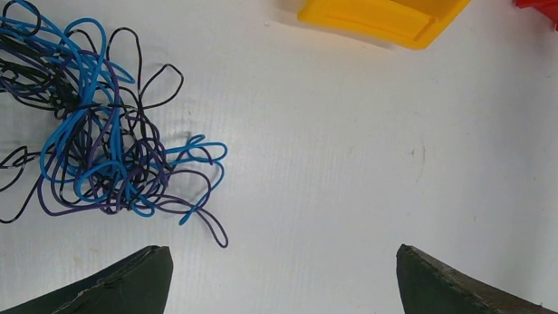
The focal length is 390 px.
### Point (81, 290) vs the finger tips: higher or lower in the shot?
lower

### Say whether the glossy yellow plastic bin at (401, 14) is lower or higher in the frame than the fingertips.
higher

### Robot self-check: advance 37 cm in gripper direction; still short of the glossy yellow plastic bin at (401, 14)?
no

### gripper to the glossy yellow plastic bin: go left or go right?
right

